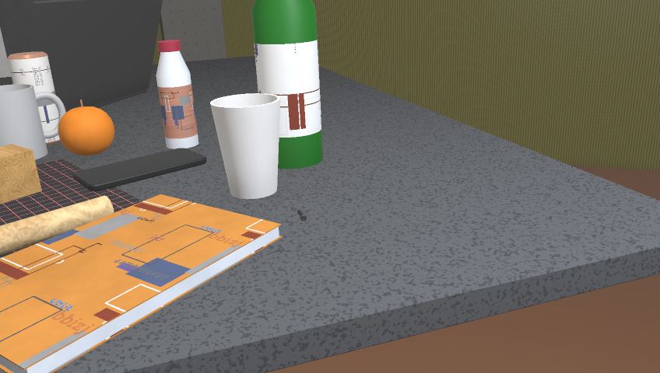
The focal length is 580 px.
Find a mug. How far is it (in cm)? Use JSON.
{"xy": [25, 118], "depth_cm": 78.2}
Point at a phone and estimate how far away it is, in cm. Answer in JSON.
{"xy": [138, 169], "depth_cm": 71.2}
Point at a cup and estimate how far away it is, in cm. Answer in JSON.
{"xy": [249, 142], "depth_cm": 59.3}
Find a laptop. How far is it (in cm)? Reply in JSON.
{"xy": [96, 47], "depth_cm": 105.9}
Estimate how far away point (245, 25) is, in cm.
397.8
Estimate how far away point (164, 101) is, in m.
0.80
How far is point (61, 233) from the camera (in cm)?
54.1
